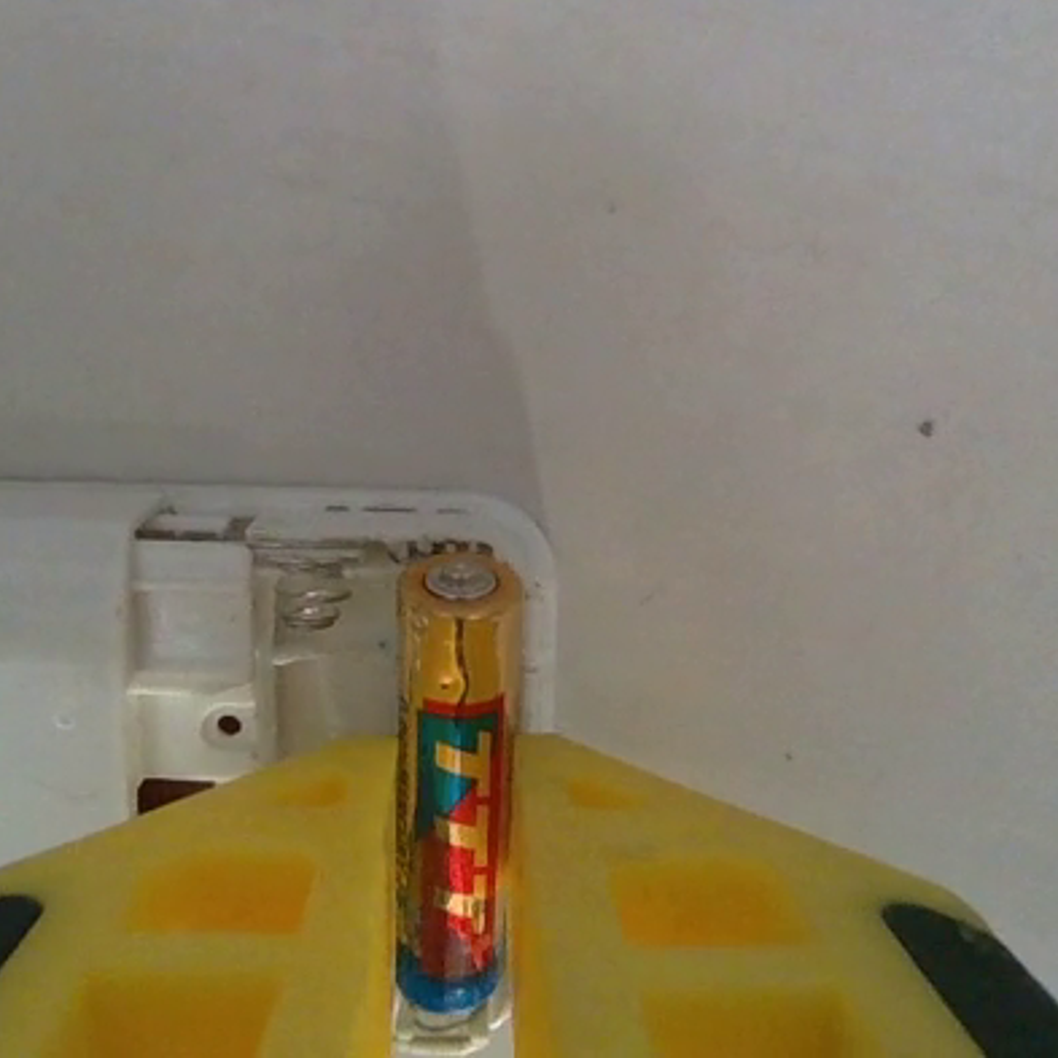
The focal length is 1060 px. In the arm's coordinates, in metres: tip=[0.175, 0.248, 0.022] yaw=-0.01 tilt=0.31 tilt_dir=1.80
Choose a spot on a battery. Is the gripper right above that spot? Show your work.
Battery: at (459, 601)
Going straight down, the gripper lands at: (459, 790)
Gap right in the image ≈ 0.001 m
Gap up in the image ≈ 0.020 m
Image right, in the arm's axes = (cos(yaw), sin(yaw)) = (cos(-0.01), sin(-0.01)) = (1.000, -0.010)
Image up, in the arm's axes = (-sin(yaw), cos(yaw)) = (0.010, 1.000)
Move = gap right × image right + gap up × image up = 0.001 × (1.000, -0.010) + 0.020 × (0.010, 1.000) = (0.001, 0.020) m
Target = tip + move = (0.175, 0.248) + (0.001, 0.020) = (0.176, 0.268) m
Length of the move = √(0.001² + 0.020²) = 0.02002 m
Lined up (within 0.02 m)? 0.02002 ≥ 0.02, so no
